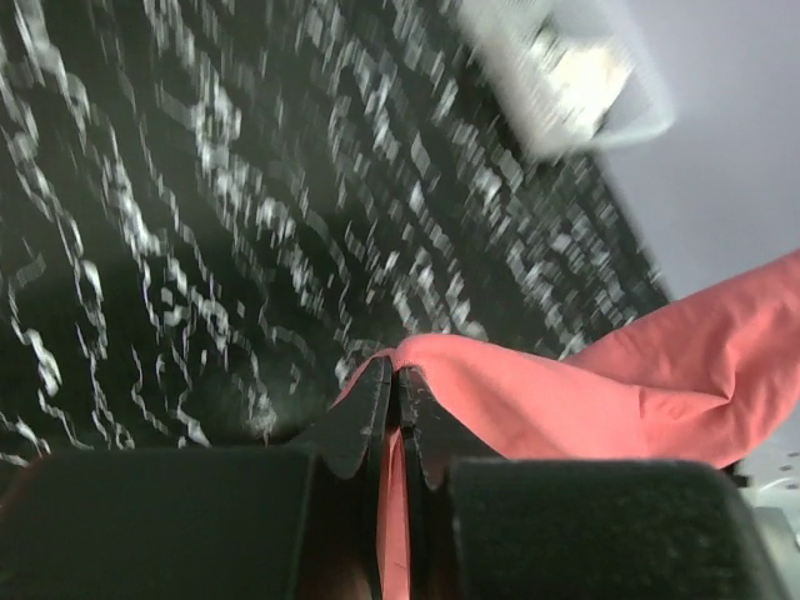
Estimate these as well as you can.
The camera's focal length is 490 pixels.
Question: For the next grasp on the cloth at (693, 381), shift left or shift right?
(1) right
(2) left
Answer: 1

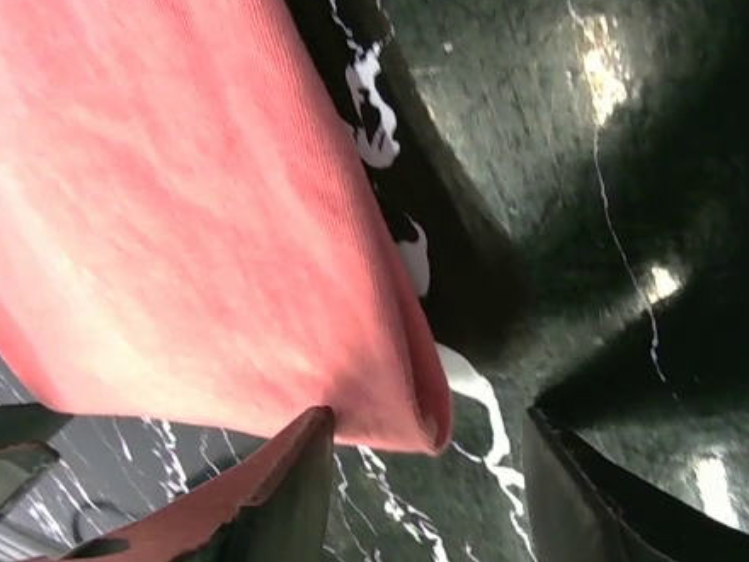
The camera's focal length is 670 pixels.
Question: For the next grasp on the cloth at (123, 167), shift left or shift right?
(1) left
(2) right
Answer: 1

